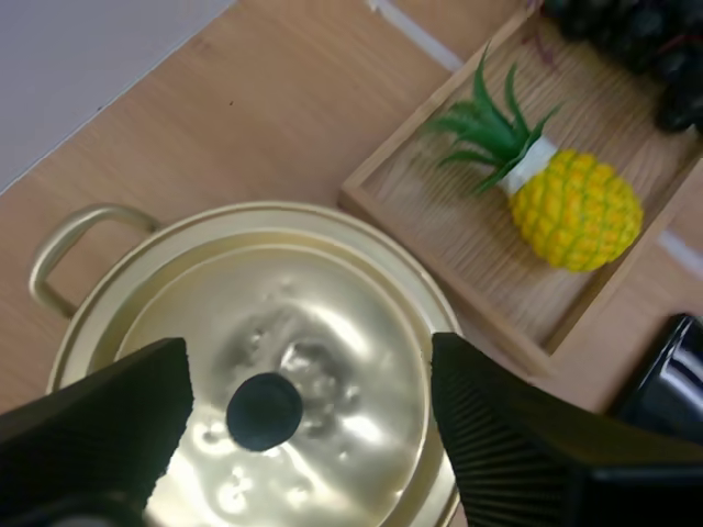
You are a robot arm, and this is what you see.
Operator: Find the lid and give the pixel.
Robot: (330, 329)
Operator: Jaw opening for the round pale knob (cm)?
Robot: There isn't a round pale knob in this view.
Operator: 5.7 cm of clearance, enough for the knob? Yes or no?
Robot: Yes
